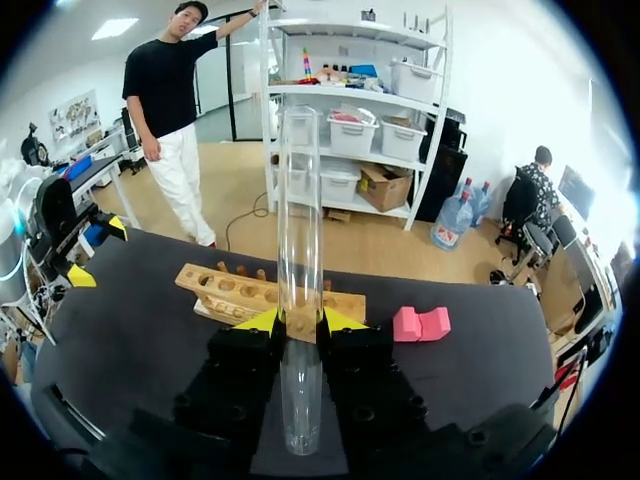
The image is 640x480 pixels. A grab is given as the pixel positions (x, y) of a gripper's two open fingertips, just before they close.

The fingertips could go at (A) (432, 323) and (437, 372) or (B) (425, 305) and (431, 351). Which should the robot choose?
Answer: B

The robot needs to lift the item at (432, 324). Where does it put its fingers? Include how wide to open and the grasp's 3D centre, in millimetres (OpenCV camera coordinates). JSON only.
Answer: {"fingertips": [[418, 305], [422, 353]], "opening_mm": 85, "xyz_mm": [176, 148, 268]}

